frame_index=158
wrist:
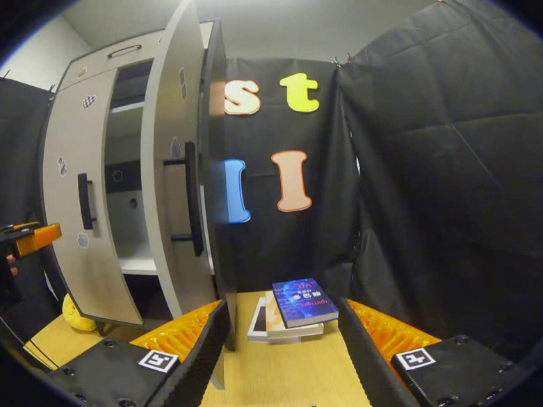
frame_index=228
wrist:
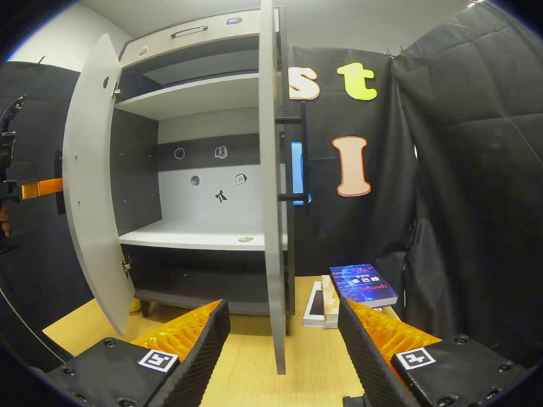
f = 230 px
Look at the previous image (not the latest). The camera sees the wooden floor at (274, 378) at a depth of 16.6 inches.
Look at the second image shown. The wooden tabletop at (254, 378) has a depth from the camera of 15.0 inches.
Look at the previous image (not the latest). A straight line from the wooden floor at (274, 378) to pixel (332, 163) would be 40.9 inches long.
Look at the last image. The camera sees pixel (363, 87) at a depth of 37.4 inches.
